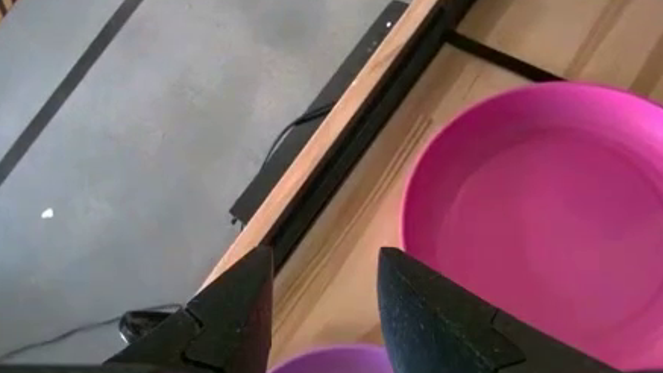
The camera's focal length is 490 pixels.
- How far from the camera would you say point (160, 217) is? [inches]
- Somewhere near 56.5 in.
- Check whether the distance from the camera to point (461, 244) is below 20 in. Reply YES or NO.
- YES
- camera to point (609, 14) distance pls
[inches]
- 14.9 in or so.
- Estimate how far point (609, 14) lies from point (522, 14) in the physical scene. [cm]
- About 5.8 cm, straight-line.
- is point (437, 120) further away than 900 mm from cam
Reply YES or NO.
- NO
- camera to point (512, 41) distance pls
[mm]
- 389 mm, roughly.
